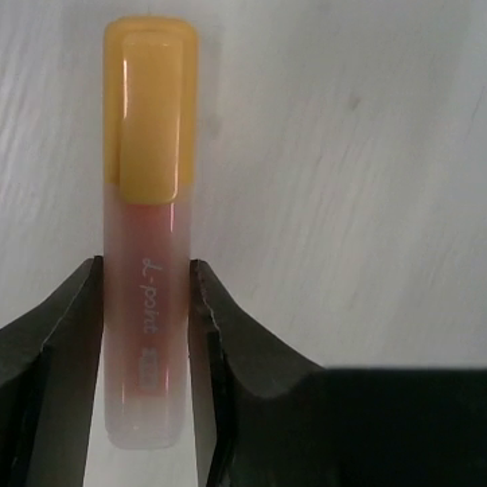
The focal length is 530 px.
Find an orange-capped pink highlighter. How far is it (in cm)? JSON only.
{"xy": [150, 50], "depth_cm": 12.5}
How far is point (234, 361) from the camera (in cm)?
7.8
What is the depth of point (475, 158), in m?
0.17
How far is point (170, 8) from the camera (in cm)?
15.9
